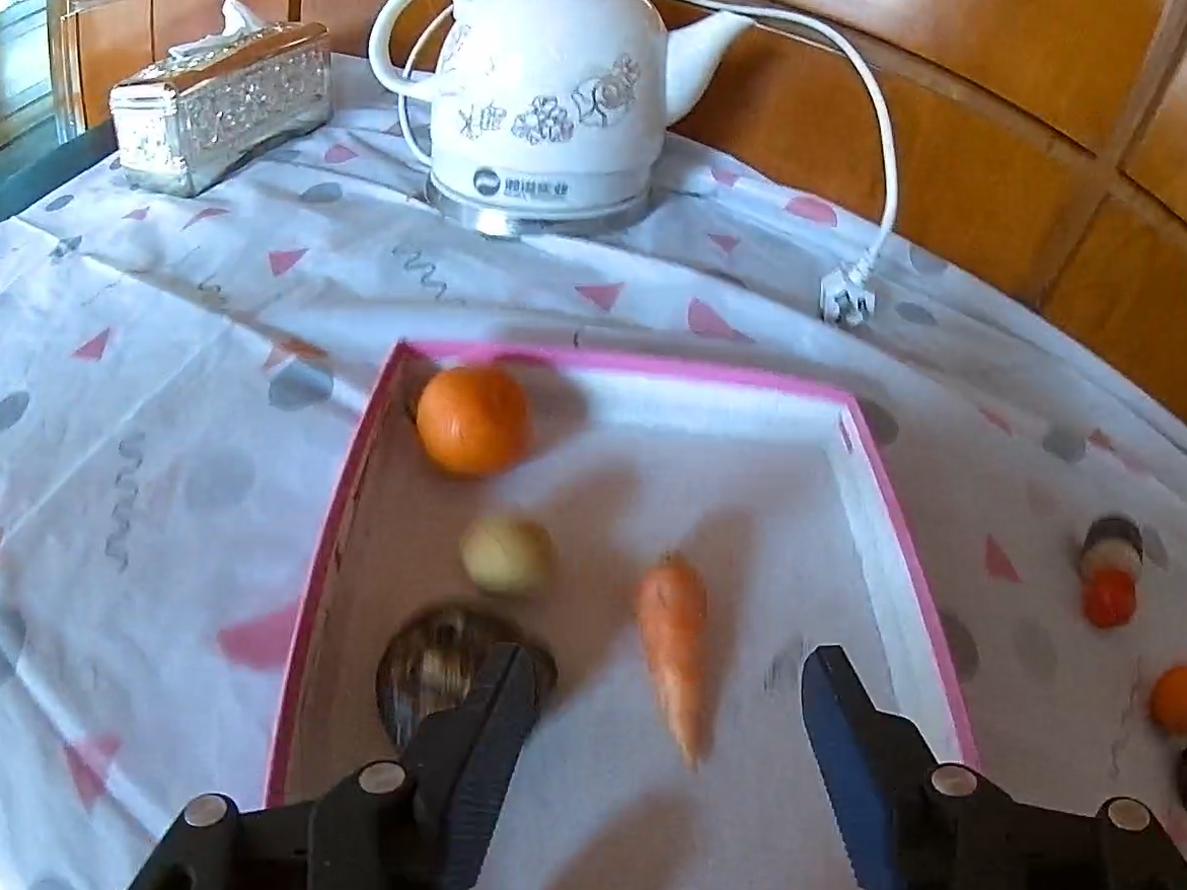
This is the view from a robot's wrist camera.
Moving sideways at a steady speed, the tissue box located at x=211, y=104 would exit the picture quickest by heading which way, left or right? left
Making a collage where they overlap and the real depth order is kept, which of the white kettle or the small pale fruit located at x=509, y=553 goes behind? the white kettle
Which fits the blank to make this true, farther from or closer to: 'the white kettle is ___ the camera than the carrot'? farther from
